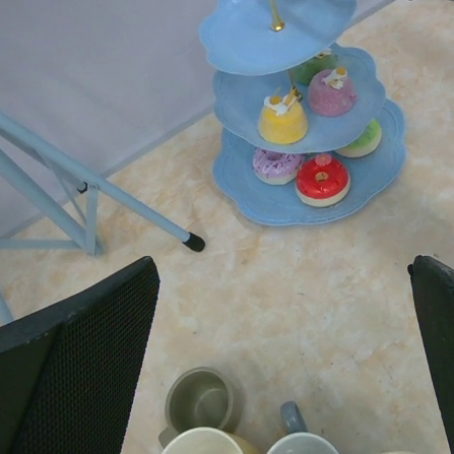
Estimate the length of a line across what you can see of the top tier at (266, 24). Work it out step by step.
Actual span: about 15.6 cm
Opposite edges: (201, 41), (355, 2)
Apparent span = sqrt((355 - 201)^2 + (41 - 2)^2) = 159 px
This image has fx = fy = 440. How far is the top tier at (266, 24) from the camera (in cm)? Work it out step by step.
Distance from the camera = focal length * actual span / apparent span = 440 * 15.6 / 159 = 43.2 cm
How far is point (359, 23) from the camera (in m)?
0.742
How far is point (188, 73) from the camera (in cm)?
67.6
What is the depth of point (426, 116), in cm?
60.1
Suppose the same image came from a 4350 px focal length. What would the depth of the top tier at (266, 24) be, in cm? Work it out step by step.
Distance from the camera = focal length * actual span / apparent span = 4350 * 15.6 / 159 = 426.8 cm
